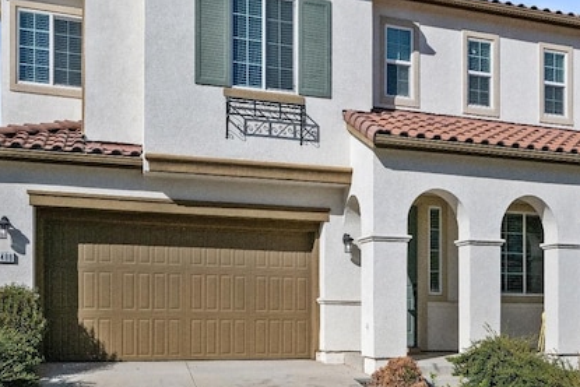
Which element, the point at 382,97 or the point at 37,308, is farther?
the point at 382,97

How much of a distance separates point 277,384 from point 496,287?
404 centimetres

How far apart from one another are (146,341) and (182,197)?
96.3 inches

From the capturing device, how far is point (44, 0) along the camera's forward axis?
42.5 feet

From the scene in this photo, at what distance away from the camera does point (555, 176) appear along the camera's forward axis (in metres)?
12.2

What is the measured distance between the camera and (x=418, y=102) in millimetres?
13626

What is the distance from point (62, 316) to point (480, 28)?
30.9 ft

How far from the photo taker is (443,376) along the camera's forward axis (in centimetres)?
1099

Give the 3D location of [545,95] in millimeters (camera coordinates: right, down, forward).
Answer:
(5326, -2038, 14685)

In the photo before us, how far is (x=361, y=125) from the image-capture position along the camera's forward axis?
37.3 ft

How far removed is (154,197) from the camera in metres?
11.9

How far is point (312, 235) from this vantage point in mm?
12849

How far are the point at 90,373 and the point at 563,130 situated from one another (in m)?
10.0

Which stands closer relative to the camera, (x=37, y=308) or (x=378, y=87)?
(x=37, y=308)

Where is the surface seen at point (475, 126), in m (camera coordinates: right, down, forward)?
(3.39, -1.23, 12.96)

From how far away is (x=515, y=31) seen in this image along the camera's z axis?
569 inches

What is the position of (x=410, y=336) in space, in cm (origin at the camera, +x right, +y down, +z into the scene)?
(229, 272, 1367)

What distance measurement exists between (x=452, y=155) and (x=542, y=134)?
2.66 m

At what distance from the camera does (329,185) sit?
12.3 m

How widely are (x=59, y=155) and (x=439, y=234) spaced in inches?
282
